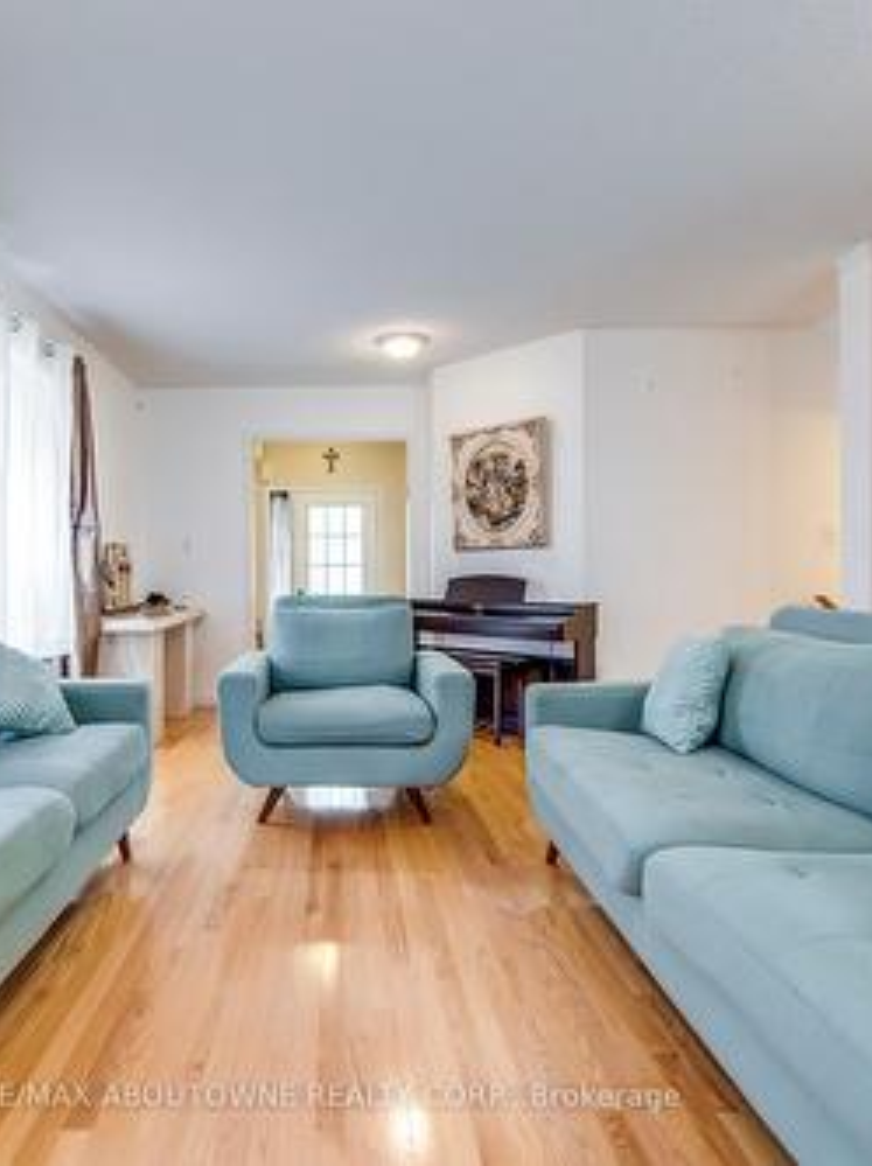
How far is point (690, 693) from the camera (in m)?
2.473
